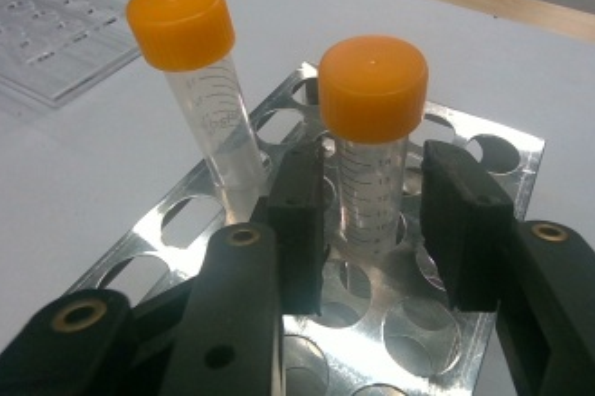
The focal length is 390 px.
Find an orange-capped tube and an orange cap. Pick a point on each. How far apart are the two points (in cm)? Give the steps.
Orange-capped tube: at (373, 67), depth ≈ 6.5 cm
Orange cap: at (178, 18), depth ≈ 7.9 cm
Offset across the image ≈ 4.1 cm
Depth offset = 7.9 - 6.5 = 1.4 cm
Distance = √(offset across the image² + depth offset²) = √(4.1² + 1.4²) = 4.3 cm
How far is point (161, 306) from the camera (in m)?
0.065
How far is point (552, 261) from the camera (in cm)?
6.4
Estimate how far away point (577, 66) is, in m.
0.303
